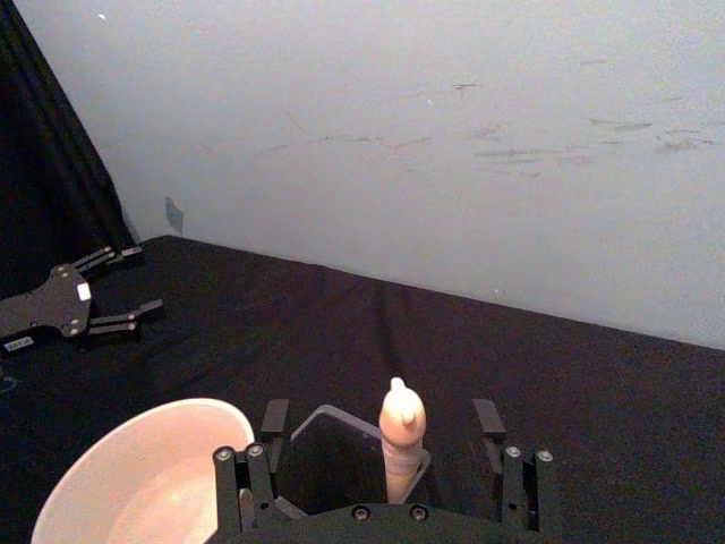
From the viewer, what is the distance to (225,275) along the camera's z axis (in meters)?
0.66

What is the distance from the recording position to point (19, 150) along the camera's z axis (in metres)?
0.84

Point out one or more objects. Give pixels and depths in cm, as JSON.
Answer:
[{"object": "spoon", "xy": [401, 436], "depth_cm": 15.9}]

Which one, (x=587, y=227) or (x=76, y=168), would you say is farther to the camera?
(x=76, y=168)

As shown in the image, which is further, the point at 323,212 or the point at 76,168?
the point at 76,168

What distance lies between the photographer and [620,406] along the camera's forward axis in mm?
330

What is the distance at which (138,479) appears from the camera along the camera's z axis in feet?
1.03

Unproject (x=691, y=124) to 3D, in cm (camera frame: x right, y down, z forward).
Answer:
(22.4, -10.0, 29.9)

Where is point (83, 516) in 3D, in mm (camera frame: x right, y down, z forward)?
(-175, 155, 280)

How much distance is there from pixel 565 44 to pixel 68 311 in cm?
43.6

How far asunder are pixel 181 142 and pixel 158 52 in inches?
5.04

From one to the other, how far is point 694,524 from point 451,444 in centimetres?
14.9

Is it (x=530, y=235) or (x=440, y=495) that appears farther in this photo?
(x=530, y=235)

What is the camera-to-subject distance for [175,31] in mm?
569

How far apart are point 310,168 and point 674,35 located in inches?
14.59

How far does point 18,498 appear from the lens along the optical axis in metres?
0.37

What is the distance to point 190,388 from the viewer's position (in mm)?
456

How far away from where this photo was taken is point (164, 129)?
2.297 ft
